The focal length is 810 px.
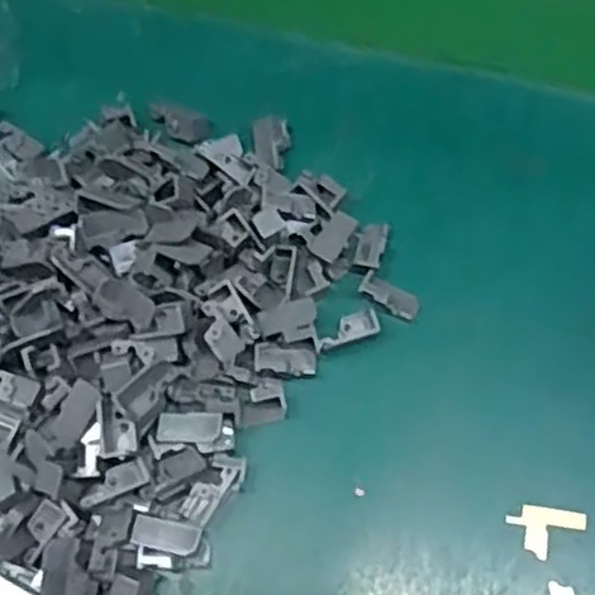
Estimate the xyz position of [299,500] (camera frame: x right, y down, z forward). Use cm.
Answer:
(0.1, 6.9, 27.4)

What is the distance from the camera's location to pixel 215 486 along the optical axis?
26.7 centimetres

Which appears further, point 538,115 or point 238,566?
point 538,115

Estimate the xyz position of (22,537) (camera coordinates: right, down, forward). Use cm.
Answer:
(-8.7, 7.7, 26.5)

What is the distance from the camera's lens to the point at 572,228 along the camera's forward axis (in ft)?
1.00

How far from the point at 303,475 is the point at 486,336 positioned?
0.271 ft

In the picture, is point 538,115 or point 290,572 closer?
point 290,572

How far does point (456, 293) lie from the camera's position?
29.6 centimetres

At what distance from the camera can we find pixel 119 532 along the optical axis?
0.26 meters

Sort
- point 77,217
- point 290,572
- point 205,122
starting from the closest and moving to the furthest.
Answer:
point 290,572 < point 77,217 < point 205,122

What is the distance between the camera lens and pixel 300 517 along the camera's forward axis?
27.2 centimetres

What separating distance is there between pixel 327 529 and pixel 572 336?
0.368 feet

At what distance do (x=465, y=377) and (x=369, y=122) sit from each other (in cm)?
11.2

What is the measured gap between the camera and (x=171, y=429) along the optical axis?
275mm

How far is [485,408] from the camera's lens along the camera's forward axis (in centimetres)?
28.0

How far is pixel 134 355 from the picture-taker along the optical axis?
277mm

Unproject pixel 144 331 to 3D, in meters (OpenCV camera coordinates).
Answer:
(-0.051, 0.012, 0.281)

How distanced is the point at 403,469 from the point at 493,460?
3.1 cm

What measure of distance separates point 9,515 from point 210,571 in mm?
66

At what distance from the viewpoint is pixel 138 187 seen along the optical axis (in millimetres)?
299

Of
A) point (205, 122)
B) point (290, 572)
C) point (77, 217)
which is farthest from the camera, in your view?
point (205, 122)

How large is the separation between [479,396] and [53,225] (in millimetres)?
161
